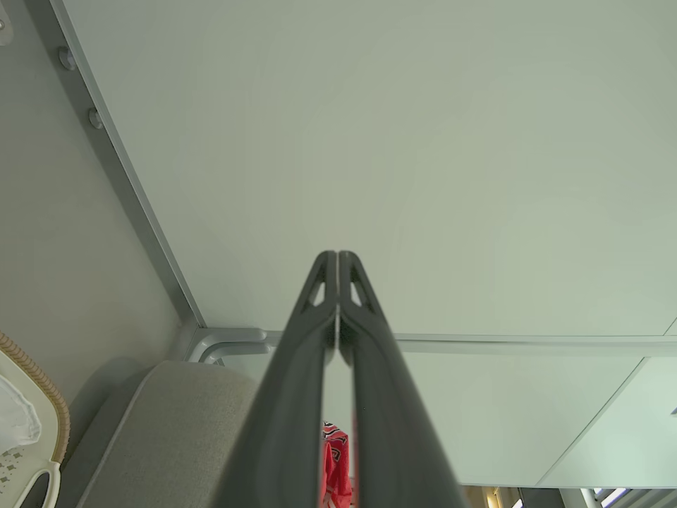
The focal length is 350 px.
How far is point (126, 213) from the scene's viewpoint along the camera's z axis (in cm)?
69.4

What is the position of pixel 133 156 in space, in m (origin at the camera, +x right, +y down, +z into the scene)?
(-0.369, -0.175, 0.595)

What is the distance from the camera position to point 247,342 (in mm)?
911

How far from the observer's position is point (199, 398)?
603mm

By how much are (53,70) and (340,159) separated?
0.49m

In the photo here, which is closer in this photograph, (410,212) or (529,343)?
(410,212)

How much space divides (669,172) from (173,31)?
786mm

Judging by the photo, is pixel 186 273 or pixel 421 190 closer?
pixel 421 190

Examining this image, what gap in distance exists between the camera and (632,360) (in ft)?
2.66

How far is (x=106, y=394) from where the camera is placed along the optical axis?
0.64 metres

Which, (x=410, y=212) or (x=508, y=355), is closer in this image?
(x=410, y=212)

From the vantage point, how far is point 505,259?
67.2 cm

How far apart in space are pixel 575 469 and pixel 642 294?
82.6 centimetres

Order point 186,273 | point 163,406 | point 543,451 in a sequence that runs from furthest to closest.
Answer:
1. point 543,451
2. point 186,273
3. point 163,406

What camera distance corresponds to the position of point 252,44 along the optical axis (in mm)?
472

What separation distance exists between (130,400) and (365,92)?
0.68m

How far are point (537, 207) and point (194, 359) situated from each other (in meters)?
0.86

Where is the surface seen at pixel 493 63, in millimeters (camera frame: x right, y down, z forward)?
(214, -262, 462)

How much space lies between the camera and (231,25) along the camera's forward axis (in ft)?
1.50

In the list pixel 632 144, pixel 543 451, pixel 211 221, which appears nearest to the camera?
pixel 632 144

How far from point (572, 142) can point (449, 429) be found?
91.5 centimetres

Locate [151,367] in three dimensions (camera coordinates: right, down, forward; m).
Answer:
(-0.426, 0.258, 0.766)

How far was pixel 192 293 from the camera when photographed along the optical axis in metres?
0.81
